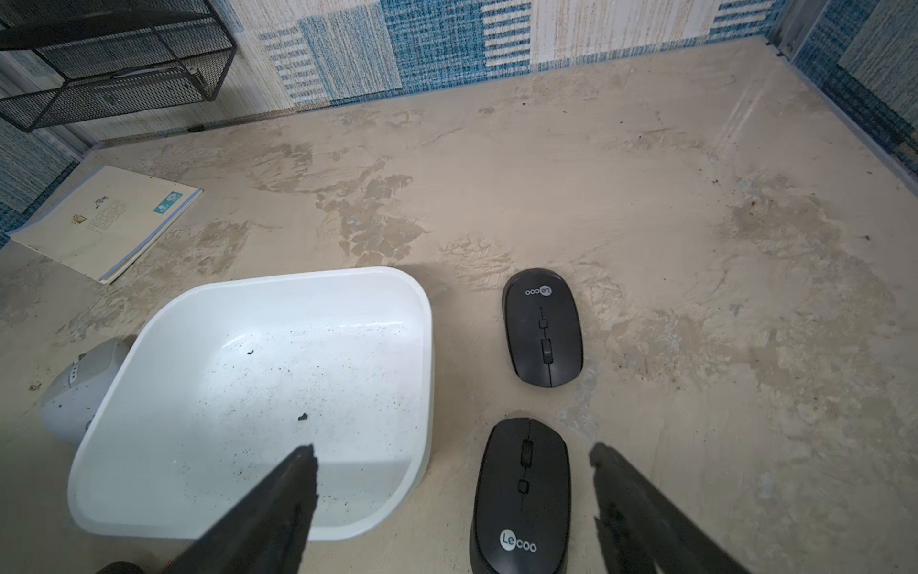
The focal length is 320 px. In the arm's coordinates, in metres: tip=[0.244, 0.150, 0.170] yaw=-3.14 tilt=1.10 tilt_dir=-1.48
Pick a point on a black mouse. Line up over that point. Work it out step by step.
Black mouse: at (522, 496)
Where the gripper would land: (490, 503)
Offset right in the image ≈ 0.020 m
Offset up in the image ≈ 0.003 m
Image right, in the arm's axes = (cos(yaw), sin(yaw)) = (cos(-3.14), sin(-3.14)) = (-1.000, -0.002)
Image up, in the arm's axes = (-sin(yaw), cos(yaw)) = (0.002, -1.000)
Move = offset right × image right + offset up × image up = 0.020 × (-1.000, -0.002) + 0.003 × (0.002, -1.000) = (-0.020, -0.003) m
Goal = tip + move = (0.244, 0.150) + (-0.020, -0.003) = (0.224, 0.147) m
Length of the move = √((-0.020)² + (-0.003)²) = 0.02022 m
Lined up before the move (within 0.02 m)? 0.02022 ≥ 0.02, so no
